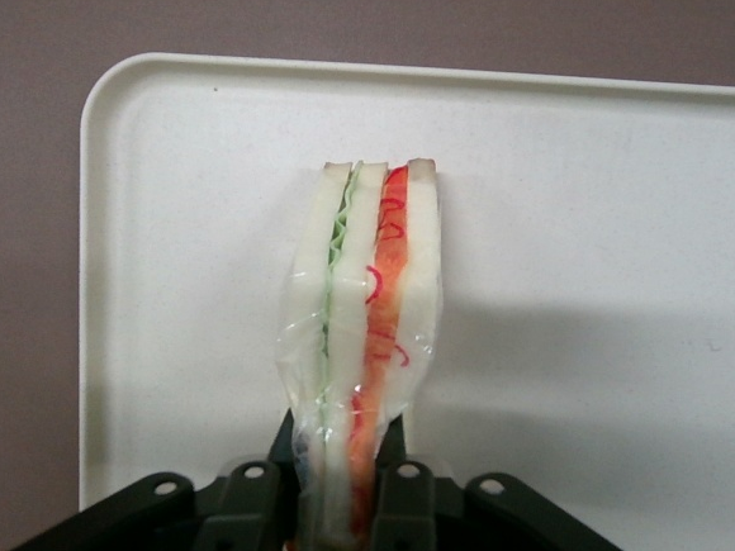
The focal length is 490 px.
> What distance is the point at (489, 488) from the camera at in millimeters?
The point at (489, 488) is at a depth of 107 mm.
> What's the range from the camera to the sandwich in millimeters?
The sandwich appears at a camera distance of 135 mm.
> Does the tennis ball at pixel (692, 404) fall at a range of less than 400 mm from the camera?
I can't spot any tennis ball.
